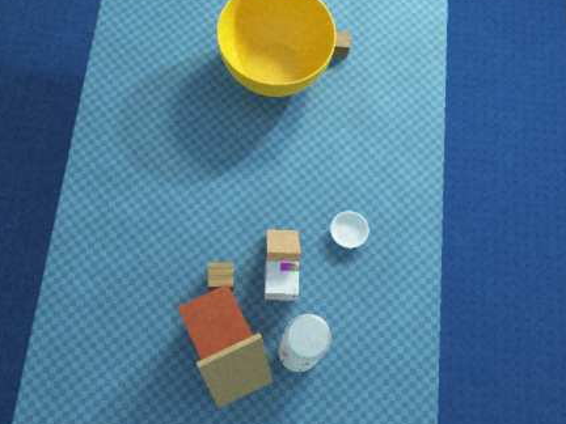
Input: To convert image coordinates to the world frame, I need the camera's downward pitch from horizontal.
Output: 70 deg
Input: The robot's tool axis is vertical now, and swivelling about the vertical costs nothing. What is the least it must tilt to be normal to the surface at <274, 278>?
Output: 0 deg
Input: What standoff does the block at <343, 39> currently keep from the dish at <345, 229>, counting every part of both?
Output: 0.256 m
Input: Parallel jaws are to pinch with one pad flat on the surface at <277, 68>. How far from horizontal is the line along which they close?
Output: 90 deg
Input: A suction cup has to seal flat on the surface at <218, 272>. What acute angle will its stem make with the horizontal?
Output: 90 deg
